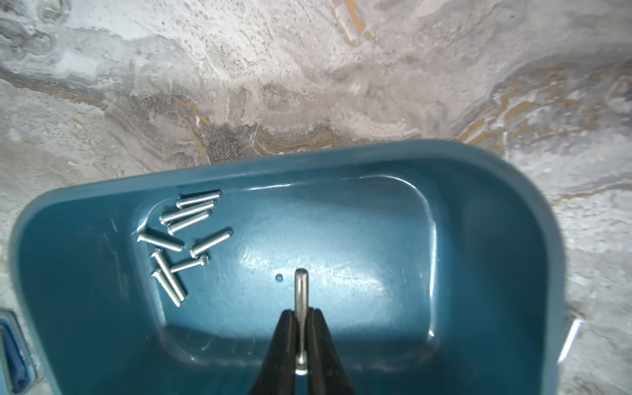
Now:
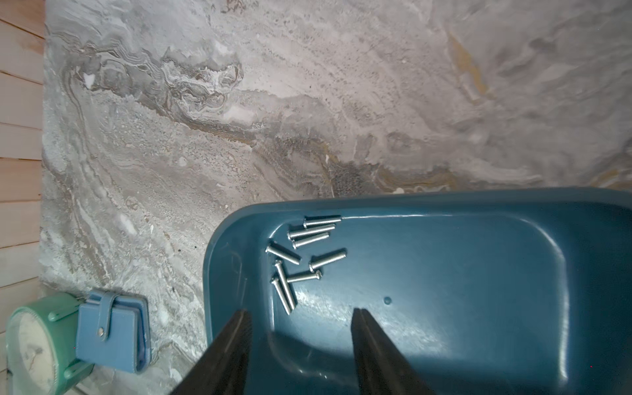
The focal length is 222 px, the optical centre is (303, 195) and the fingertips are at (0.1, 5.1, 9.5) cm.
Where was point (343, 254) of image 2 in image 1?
[227, 234]
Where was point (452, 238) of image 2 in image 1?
[336, 205]
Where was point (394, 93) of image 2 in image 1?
[265, 32]
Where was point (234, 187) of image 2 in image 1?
[92, 164]
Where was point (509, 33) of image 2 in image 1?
out of view
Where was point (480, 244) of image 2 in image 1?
[362, 209]
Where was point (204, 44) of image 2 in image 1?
out of view
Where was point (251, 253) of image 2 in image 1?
[120, 245]
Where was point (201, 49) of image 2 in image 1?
out of view
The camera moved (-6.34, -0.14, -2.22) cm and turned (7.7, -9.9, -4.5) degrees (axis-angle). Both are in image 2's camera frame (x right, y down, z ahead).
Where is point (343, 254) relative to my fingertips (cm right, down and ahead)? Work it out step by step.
Match in image 1: (227, 234)
Lens distortion: small
With the camera's turn undone = (227, 234) rotated by (-7.7, 9.9, 4.5) degrees = (262, 259)
Parallax in x = 262 - 343 = -81 px
Pixels from centre = 262 - 303 = -41 px
Depth = (focal length × move right - pixels from centre × move ahead) / parallax = (222 × (-6.34) - (-41) × (-2.22)) / (-81) = (-1407.48 - 91.02) / (-81) = -1498.5 / (-81) = 18.5 cm
Right of the camera ≈ 3.3 cm
Down from the camera ≈ 4.7 cm
Offset = (right, down, depth) - fingertips = (3.3, 4.7, 18.5) - (0.1, 5.1, 9.5) = (3.2, -0.4, 9.0) cm
Between the fingers? no
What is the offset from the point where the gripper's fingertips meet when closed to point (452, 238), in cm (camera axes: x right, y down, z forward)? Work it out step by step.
Match in image 1: (336, 205)
Lens distortion: small
With the camera's turn undone = (336, 205) rotated by (-7.7, 9.9, 4.5) degrees = (375, 241)
Parallax in x = 375 - 452 = -77 px
Pixels from centre = 375 - 303 = 72 px
Depth = (focal length × move right - pixels from centre × move ahead) / parallax = (222 × (-6.34) - 72 × (-2.22)) / (-77) = (-1407.48 - (-159.84)) / (-77) = -1247.64 / (-77) = 16.2 cm
Right of the camera ≈ 11.0 cm
Down from the camera ≈ 3.0 cm
Offset = (right, down, depth) - fingertips = (11.0, 3.0, 16.2) - (0.1, 5.1, 9.5) = (10.9, -2.1, 6.7) cm
Between the fingers? no
